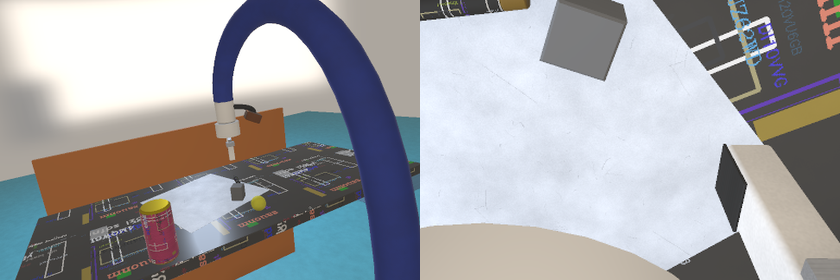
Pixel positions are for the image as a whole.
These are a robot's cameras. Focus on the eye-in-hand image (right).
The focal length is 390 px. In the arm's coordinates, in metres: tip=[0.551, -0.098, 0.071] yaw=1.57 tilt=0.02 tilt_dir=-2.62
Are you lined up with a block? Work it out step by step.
Block: at (584, 33)
Spot straight below the gripper: (572, 52)
Offset right in the picture ≈ 0.006 m
Offset up in the picture ≈ 0.010 m
Picture right, in the arm's axes = (cos(yaw), sin(yaw)) = (cos(1.57), sin(1.57)) = (0.001, 1.000)
Picture up, in the arm's axes = (-sin(yaw), cos(yaw)) = (-1.000, 0.001)
Move = offset right × picture right + offset up × picture up = 0.006 × (0.001, 1.000) + 0.010 × (-1.000, 0.001) = (-0.010, 0.006) m
Goal = tip + move = (0.551, -0.098) + (-0.010, 0.006) = (0.541, -0.092) m
Length of the move = √((-0.010)² + 0.006²) = 0.012 m
Lined up (within 0.02 m)? 0.012 < 0.02, so yes
